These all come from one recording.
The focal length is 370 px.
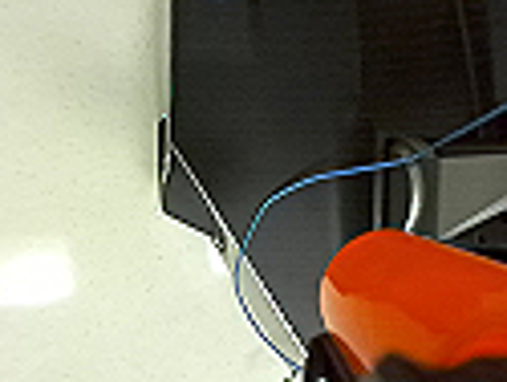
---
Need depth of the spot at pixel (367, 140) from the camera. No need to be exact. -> Roughly 42 centimeters
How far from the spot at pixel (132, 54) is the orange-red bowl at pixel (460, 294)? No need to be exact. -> Roughly 71 centimeters
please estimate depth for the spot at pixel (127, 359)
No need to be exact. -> Roughly 70 centimeters
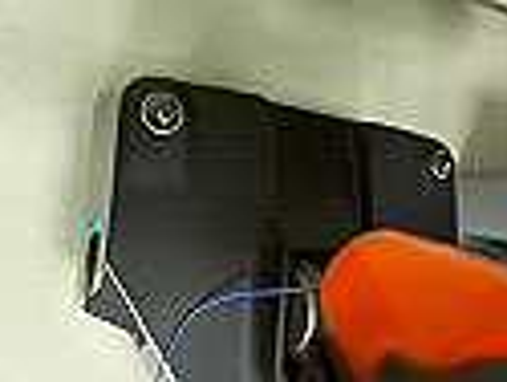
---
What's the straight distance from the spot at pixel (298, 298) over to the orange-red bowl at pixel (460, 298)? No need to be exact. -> Roughly 37 centimeters
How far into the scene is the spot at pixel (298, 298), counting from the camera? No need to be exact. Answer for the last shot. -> Roughly 47 centimeters
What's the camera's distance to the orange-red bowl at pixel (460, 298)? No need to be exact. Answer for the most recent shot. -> Roughly 11 centimeters
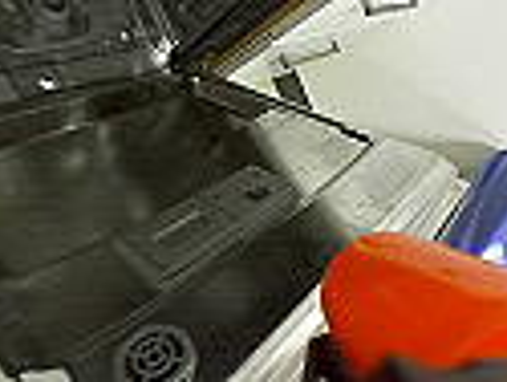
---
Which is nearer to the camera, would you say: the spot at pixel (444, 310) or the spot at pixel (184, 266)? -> The spot at pixel (444, 310)
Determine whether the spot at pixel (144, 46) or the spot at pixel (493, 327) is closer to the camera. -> The spot at pixel (493, 327)
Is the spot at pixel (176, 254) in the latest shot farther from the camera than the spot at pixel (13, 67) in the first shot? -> No
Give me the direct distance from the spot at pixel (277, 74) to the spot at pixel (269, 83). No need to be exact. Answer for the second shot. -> Roughly 3 centimeters
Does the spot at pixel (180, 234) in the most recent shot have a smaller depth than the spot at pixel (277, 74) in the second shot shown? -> Yes
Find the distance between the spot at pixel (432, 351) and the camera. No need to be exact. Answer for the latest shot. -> Roughly 9 centimeters
